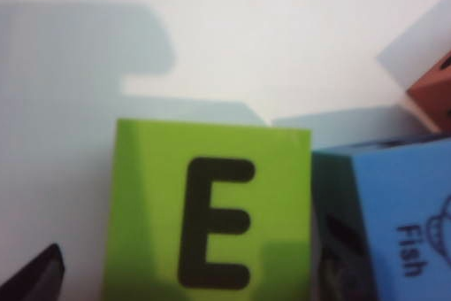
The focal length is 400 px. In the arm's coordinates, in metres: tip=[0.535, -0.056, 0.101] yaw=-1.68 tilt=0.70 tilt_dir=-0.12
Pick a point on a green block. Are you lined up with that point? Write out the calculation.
Green block: at (210, 220)
Going straight down, the gripper lands at: (189, 260)
Gap right in the image ≈ 0.004 m
Gap up in the image ≈ 0.008 m
Image right, in the arm's axes = (cos(yaw), sin(yaw)) = (cos(-1.68), sin(-1.68)) = (-0.109, -0.994)
Image up, in the arm's axes = (-sin(yaw), cos(yaw)) = (0.994, -0.109)
Move = gap right * image right + gap up * image up = 0.004 * (-0.109, -0.994) + 0.008 * (0.994, -0.109) = (0.008, -0.005) m
Target = tip + move = (0.535, -0.056) + (0.008, -0.005) = (0.543, -0.061) m
Length of the move = sqrt(0.008^2 + (-0.005)^2) = 0.009 m
Lined up (within 0.02 m)? 0.009 < 0.02, so yes
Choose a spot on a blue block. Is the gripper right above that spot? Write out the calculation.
Blue block: at (410, 214)
Going straight down, the gripper lands at: (189, 260)
Gap right in the image ≈ 0.053 m
Gap up in the image ≈ 0.012 m
Image right, in the arm's axes = (cos(yaw), sin(yaw)) = (cos(-1.68), sin(-1.68)) = (-0.109, -0.994)
Image up, in the arm's axes = (-sin(yaw), cos(yaw)) = (0.994, -0.109)
Move = gap right * image right + gap up * image up = 0.053 * (-0.109, -0.994) + 0.012 * (0.994, -0.109) = (0.006, -0.054) m
Target = tip + move = (0.535, -0.056) + (0.006, -0.054) = (0.541, -0.110) m
Length of the move = sqrt(0.006^2 + (-0.054)^2) = 0.054 m
Lined up (within 0.02 m)? 0.054 >= 0.02, so no
